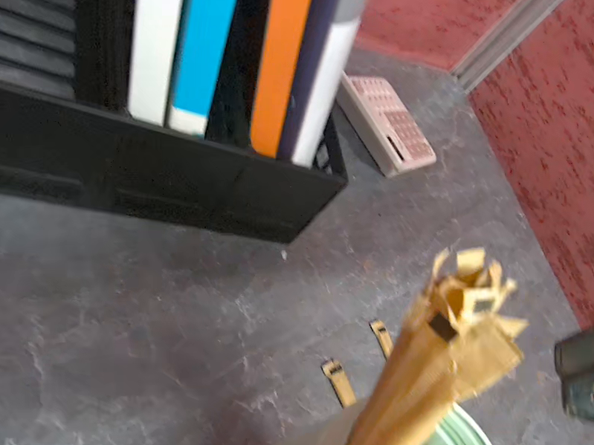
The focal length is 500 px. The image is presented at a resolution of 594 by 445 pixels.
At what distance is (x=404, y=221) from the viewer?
0.561 meters

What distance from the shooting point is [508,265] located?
63.7 centimetres

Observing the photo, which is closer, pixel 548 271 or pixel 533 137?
pixel 548 271

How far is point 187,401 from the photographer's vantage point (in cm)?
32.1

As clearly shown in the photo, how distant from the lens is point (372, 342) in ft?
1.446

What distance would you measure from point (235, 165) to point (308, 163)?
58 mm

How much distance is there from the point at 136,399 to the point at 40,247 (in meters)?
0.111

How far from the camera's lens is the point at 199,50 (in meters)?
0.281

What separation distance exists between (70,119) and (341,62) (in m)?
0.156

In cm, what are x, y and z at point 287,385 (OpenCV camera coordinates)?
(-0.7, 11.7, 36.9)

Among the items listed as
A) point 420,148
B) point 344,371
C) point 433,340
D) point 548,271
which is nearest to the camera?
point 433,340

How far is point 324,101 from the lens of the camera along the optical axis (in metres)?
0.327

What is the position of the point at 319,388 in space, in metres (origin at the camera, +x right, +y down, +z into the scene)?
(0.018, 0.124, 0.384)

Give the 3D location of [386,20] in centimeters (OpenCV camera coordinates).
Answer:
(12.2, -25.0, 71.5)

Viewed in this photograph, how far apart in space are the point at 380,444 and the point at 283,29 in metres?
0.217

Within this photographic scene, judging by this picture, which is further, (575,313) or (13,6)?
(575,313)

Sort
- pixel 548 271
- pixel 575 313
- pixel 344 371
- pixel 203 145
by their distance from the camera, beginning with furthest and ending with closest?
1. pixel 575 313
2. pixel 548 271
3. pixel 344 371
4. pixel 203 145

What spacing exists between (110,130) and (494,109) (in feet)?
2.343

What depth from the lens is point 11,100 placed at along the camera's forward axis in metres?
0.273

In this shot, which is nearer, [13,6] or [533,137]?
[13,6]

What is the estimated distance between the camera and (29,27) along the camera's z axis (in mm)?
406

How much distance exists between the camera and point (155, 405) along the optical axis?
1.011 ft

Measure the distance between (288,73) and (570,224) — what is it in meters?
0.608
